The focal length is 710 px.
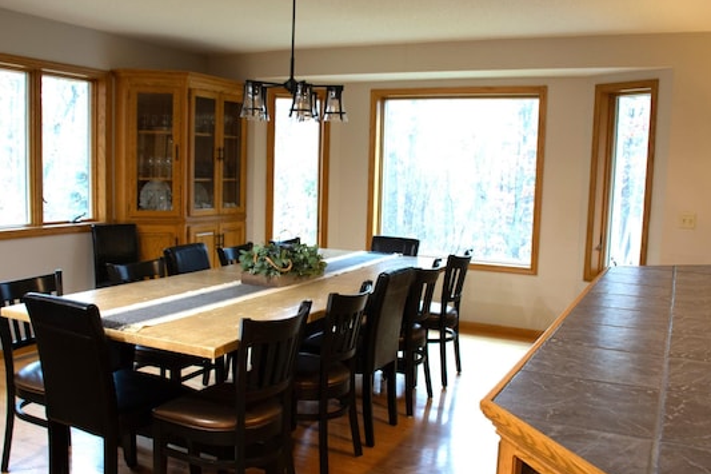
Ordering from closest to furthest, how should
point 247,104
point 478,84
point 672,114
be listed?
point 247,104 < point 672,114 < point 478,84

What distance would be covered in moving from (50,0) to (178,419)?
3.26 meters

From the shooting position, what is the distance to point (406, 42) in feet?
19.2

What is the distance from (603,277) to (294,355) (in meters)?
1.32

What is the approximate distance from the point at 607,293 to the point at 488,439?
1.45 m

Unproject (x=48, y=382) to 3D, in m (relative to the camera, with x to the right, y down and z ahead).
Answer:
(-1.19, 0.56, 2.73)

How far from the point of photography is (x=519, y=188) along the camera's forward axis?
246 inches

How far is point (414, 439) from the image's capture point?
12.2 ft

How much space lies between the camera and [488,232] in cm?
641

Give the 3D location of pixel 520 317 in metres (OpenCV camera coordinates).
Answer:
(1.42, 0.69, 6.19)

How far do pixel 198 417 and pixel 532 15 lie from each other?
11.3 ft

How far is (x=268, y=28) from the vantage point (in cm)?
542

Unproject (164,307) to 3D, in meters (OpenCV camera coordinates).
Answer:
(-0.85, 0.31, 3.14)

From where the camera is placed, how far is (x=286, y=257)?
3.88 metres

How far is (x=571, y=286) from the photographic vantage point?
600 centimetres

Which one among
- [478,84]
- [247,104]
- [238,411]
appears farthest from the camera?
[478,84]

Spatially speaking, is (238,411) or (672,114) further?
(672,114)

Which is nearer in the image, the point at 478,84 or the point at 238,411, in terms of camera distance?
the point at 238,411

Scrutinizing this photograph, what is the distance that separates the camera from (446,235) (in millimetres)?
6553

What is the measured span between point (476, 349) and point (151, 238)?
2788mm

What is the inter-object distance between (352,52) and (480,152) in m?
1.42

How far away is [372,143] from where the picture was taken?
6580 millimetres

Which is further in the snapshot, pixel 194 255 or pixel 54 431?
pixel 194 255
